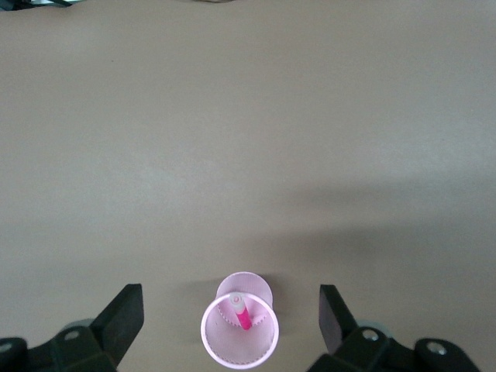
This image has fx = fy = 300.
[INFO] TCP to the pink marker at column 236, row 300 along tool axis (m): 0.17
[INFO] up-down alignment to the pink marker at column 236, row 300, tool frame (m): 0.08 down
